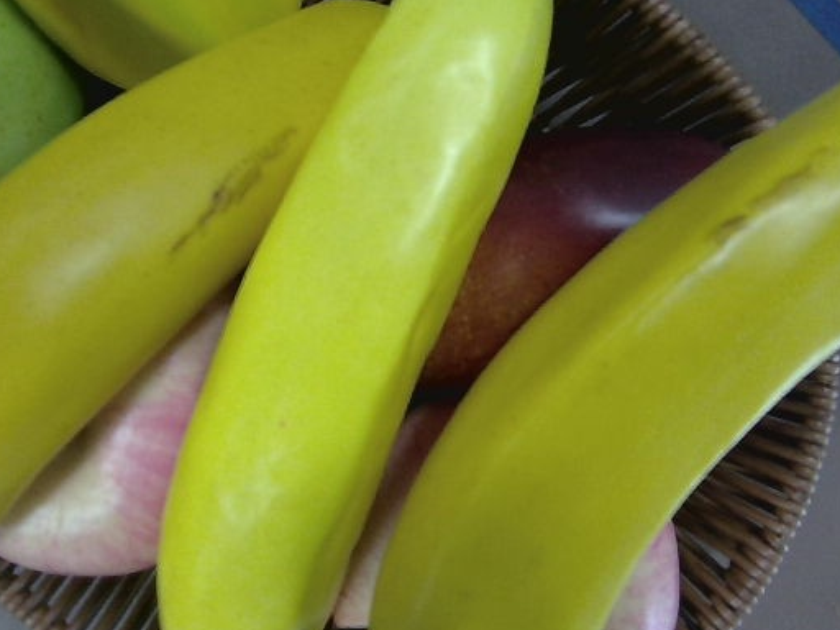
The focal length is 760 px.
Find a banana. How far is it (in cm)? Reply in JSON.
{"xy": [670, 343], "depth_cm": 10.0}
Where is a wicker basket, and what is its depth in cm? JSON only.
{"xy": [629, 63], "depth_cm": 20.0}
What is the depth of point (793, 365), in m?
0.102
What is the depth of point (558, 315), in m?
0.113
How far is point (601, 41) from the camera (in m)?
0.201
